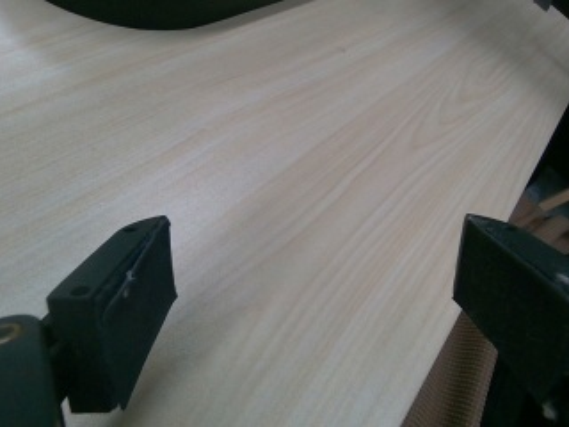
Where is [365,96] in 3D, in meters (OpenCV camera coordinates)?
(0.050, -0.072, 0.240)

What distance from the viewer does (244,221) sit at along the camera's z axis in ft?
0.543

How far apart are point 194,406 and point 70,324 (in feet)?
0.251

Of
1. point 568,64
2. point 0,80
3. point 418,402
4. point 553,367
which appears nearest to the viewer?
point 553,367

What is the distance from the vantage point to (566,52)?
41.9 cm

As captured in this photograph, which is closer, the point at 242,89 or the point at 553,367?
the point at 553,367

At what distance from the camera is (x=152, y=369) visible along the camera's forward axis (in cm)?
12.6

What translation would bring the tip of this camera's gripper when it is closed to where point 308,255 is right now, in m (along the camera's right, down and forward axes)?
(0.003, 0.011, 0.056)

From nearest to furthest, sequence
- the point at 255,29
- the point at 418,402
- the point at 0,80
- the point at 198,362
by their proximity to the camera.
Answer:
the point at 198,362 < the point at 0,80 < the point at 418,402 < the point at 255,29

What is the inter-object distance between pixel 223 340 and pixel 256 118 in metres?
0.111

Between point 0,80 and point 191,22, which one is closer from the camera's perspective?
point 0,80

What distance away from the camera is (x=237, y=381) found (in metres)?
0.134

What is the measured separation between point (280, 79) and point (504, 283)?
17.1cm

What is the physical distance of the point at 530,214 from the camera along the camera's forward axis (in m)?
0.344

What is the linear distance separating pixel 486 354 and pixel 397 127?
0.146 meters

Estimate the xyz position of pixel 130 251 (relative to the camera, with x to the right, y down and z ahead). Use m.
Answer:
(-0.032, 0.008, 0.079)

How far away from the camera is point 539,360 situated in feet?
0.238

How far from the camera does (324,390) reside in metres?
0.144

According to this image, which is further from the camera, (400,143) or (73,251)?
(400,143)

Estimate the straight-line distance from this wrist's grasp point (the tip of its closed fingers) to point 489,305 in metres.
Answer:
0.049

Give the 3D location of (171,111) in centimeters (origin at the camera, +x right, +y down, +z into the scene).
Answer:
(-5.3, -4.8, 17.8)

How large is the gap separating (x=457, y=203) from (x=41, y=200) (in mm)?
207

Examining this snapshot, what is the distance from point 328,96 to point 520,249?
0.547 ft

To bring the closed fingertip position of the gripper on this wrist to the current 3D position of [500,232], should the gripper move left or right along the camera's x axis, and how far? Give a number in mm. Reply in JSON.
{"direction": "right", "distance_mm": 42}

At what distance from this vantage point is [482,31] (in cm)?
36.1

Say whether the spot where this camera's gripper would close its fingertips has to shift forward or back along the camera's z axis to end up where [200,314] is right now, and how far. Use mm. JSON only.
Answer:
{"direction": "forward", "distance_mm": 26}

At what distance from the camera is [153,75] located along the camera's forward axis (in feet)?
0.604
